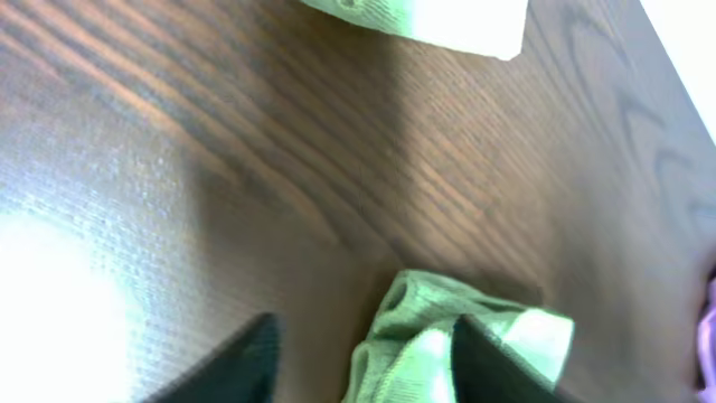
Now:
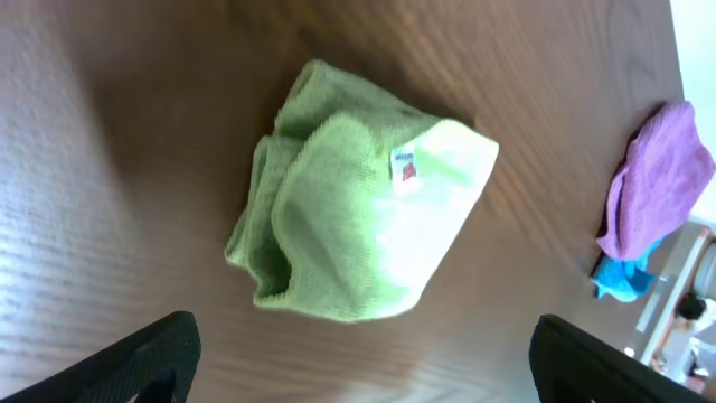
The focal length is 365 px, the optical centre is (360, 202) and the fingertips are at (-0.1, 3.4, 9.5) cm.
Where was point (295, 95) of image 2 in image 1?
[390, 307]
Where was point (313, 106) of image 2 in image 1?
[406, 316]
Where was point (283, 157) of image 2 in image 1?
[381, 363]
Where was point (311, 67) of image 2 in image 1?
[404, 281]
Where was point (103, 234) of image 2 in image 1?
out of view
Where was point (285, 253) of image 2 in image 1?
out of view
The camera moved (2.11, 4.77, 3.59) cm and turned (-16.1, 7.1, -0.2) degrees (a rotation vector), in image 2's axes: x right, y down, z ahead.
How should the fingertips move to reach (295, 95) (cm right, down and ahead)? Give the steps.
Same point in image 1: (390, 307)
Lens distortion: small
With the camera's turn undone = (390, 307) rotated by (16.1, -7.1, 0.2) degrees = (344, 201)
Disparity in y = 201 - 95 = 106 px
Pixels from centre = 201 - 202 = -1 px
Depth = (focal length * move down - pixels from centre * move ahead) / disparity = (365 * 4.77 - (-1) * 3.59) / 106 = (1741.05 - (-3.59)) / 106 = 1744.64 / 106 = 16.5 cm
Right of the camera = (x - centre x) * depth / focal length = (295 - 360) * 16.5 / 365 = -2.9 cm
Down from the camera = (y - centre y) * depth / focal length = (95 - 202) * 16.5 / 365 = -4.8 cm
Offset = (right, down, depth) - fingertips = (-2.9, -4.8, 16.5) - (-0.1, 3.4, 9.5) = (-2.8, -8.2, 7.0) cm
If I closed now, would that point be between the fingertips? no
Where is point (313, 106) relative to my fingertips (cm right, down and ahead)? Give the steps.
Same point in image 1: (406, 316)
Lens distortion: small
With the camera's turn undone = (406, 316) rotated by (16.1, -7.1, 0.2) degrees = (359, 209)
Disparity in y = 209 - 106 = 103 px
Pixels from centre = 209 - 202 = 7 px
Depth = (focal length * move down - pixels from centre * move ahead) / disparity = (365 * 4.77 - 7 * 3.59) / 103 = (1741.05 - 25.13) / 103 = 1715.92 / 103 = 16.7 cm
Right of the camera = (x - centre x) * depth / focal length = (313 - 360) * 16.7 / 365 = -2.2 cm
Down from the camera = (y - centre y) * depth / focal length = (106 - 202) * 16.7 / 365 = -4.4 cm
Offset = (right, down, depth) - fingertips = (-2.2, -4.4, 16.7) - (-0.1, 3.4, 9.5) = (-2.1, -7.8, 7.2) cm
If I closed now, would that point be between the fingertips? no
